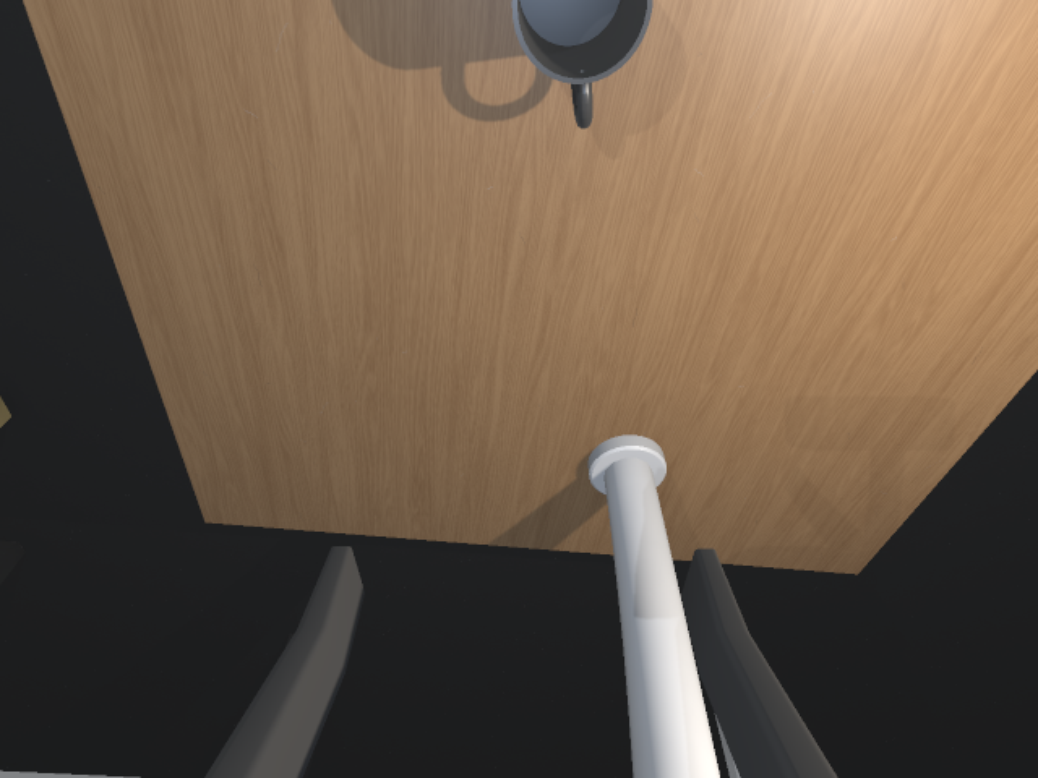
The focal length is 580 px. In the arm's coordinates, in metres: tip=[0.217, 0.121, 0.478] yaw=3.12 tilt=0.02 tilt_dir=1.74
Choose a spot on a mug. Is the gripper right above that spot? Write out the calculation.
Mug: at (581, 41)
Going straight down, the gripper lands at: (522, 116)
Offset right in the picture ≈ 0.041 m
Offset up in the picture ≈ 0.051 m
Picture right, in the arm's axes = (cos(yaw), sin(yaw)) = (cos(3.12), sin(3.12)) = (-1.000, 0.022)
Picture up, in the arm's axes = (-sin(yaw), cos(yaw)) = (-0.022, -1.000)
Move = offset right × picture right + offset up × picture up = 0.041 × (-1.000, 0.022) + 0.051 × (-0.022, -1.000) = (-0.042, -0.050) m
Goal = tip + move = (0.217, 0.121) + (-0.042, -0.050) = (0.175, 0.071) m
Distance to move = √((-0.042)² + (-0.050)²) = 0.065 m
Lined up (within 0.02 m)? 0.065 ≥ 0.02, so no
